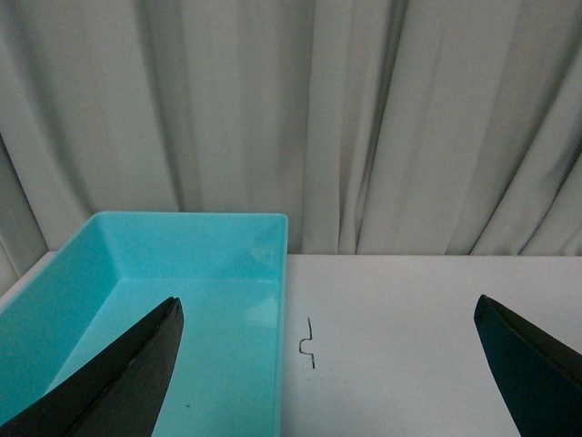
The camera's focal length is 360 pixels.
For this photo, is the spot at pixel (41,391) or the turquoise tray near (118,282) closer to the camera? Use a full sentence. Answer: Out of the spot at pixel (41,391) and the turquoise tray near (118,282), closest to the camera is the spot at pixel (41,391).
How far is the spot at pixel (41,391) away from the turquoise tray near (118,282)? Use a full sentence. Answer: The Euclidean distance from the spot at pixel (41,391) to the turquoise tray near (118,282) measures 16.5cm.
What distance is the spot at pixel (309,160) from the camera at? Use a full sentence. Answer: Measured from the camera, the spot at pixel (309,160) is 45.4cm away.
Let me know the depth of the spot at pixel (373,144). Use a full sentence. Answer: From the lens, the spot at pixel (373,144) is about 46.0cm away.
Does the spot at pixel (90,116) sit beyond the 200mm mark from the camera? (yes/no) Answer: yes
